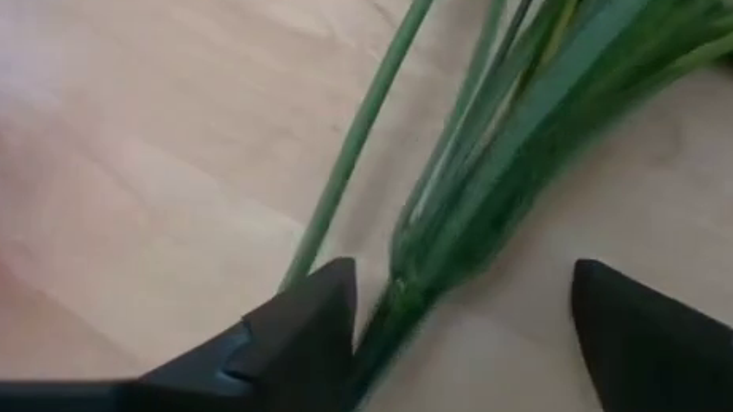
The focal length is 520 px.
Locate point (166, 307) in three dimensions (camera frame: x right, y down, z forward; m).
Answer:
(-0.049, 0.025, 0.134)

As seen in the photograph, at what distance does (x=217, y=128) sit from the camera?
0.474 ft

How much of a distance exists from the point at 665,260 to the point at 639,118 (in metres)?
0.033

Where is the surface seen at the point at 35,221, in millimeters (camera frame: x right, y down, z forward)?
(-91, 4, 152)

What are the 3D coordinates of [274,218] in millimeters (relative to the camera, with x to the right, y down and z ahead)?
(-23, 3, 132)

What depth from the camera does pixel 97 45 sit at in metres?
0.165

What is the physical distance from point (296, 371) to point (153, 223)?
0.088m

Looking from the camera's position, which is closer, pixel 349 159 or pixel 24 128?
pixel 349 159

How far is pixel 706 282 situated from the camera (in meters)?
0.101

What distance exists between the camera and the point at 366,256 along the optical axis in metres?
0.123

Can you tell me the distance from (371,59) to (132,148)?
0.234ft

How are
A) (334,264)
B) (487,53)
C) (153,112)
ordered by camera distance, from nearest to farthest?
(334,264), (487,53), (153,112)

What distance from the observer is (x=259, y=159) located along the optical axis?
138 mm

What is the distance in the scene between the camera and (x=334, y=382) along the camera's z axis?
8.8 centimetres

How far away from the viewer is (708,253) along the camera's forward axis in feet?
0.334

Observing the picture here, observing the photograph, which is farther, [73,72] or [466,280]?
[73,72]

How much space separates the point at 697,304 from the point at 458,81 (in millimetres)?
75

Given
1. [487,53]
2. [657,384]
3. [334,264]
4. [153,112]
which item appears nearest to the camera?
[657,384]

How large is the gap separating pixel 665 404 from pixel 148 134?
0.140 meters

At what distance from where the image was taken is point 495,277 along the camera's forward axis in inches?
4.46

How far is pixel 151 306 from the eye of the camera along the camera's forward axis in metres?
0.135

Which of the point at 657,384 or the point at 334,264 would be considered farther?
the point at 334,264
